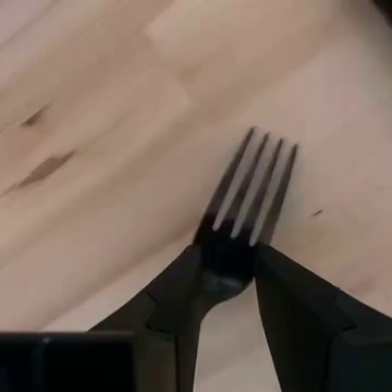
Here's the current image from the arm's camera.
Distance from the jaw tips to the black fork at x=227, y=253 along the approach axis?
Around 0.5 cm.
